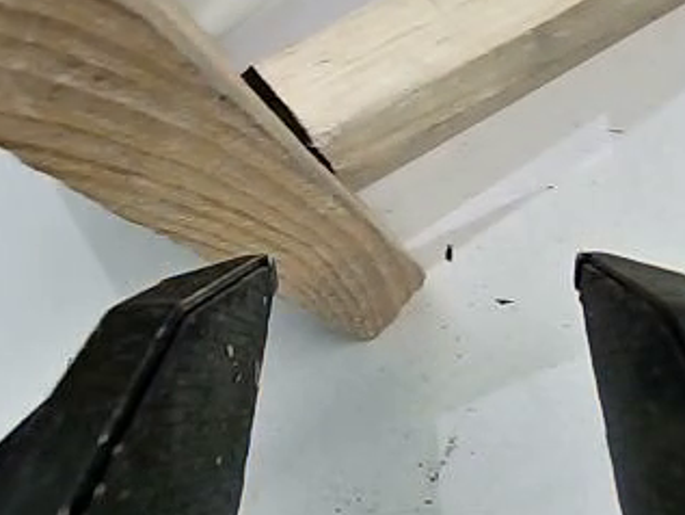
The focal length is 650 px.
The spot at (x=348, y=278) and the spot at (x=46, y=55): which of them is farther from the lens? spot at (x=348, y=278)
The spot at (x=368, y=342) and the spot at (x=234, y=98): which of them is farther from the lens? spot at (x=368, y=342)
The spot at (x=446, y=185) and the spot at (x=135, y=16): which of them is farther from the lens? spot at (x=446, y=185)
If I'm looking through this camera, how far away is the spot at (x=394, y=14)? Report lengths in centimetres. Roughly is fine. 18
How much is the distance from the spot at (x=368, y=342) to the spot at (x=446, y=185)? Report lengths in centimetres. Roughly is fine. 5
